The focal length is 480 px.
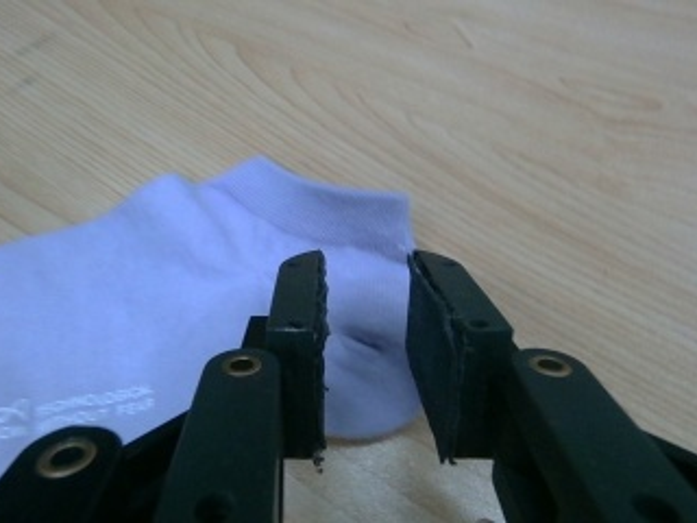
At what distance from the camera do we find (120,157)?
0.543ft

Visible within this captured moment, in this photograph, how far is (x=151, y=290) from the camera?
0.445ft

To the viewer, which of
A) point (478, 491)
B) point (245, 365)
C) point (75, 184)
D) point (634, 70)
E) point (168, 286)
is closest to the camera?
point (245, 365)

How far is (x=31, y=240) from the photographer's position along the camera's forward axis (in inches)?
5.78

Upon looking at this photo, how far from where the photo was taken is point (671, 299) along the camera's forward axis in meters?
0.134

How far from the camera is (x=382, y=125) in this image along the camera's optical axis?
0.172 m

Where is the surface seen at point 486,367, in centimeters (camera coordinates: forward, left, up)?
(7.5, -2.1, -1.6)

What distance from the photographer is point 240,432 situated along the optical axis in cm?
5.6

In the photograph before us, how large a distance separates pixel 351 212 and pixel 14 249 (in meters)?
0.108

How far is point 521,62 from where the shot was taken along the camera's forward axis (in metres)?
0.190

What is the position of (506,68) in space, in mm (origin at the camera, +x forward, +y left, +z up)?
(188, -62, 76)

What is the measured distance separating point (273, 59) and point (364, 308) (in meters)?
0.128

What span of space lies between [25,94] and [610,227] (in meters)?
0.223

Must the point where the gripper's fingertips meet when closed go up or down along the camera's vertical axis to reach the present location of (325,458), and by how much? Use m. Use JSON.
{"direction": "down", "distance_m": 0.040}

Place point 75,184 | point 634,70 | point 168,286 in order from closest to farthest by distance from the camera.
point 168,286 → point 75,184 → point 634,70

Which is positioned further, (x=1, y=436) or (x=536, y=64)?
(x=536, y=64)

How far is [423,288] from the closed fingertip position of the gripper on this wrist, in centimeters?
2.4

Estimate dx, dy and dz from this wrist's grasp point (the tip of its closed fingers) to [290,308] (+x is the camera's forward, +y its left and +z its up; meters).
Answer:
(-0.033, 0.013, -0.001)

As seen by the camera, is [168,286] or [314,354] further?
[168,286]

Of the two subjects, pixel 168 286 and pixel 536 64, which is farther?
pixel 536 64

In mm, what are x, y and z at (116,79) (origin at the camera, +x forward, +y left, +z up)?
(189, 95, 75)

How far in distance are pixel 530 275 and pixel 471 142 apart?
54 mm

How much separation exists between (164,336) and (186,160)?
2.66 inches

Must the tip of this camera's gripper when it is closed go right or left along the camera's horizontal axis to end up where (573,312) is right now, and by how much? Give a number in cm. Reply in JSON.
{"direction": "right", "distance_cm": 5.8}

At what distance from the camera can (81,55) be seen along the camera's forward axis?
0.198 meters

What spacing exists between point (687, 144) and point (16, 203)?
0.750 ft

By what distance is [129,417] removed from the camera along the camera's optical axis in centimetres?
10.1
